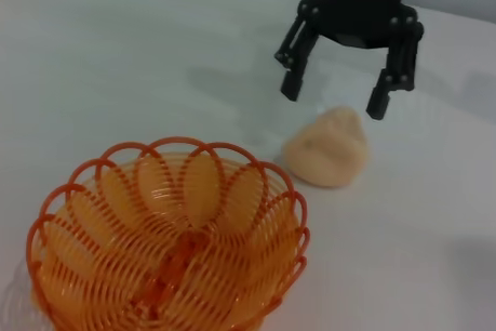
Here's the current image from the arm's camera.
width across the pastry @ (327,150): 6 centimeters
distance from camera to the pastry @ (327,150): 48 centimeters
